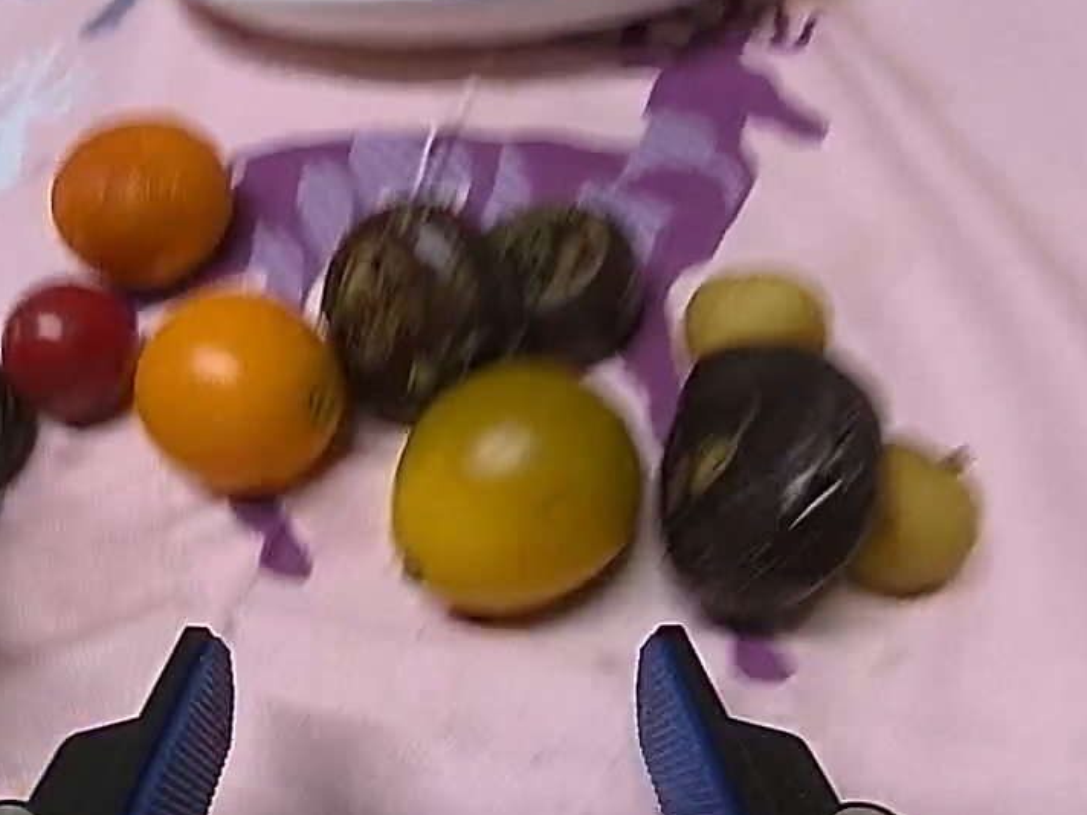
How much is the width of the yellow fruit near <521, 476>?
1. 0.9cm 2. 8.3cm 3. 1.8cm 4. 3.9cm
4. 3.9cm
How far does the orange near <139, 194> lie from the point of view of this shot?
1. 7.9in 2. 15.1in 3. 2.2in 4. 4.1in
1. 7.9in
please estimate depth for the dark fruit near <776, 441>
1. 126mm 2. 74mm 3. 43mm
1. 126mm
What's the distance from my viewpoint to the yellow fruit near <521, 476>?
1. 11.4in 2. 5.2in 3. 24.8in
2. 5.2in
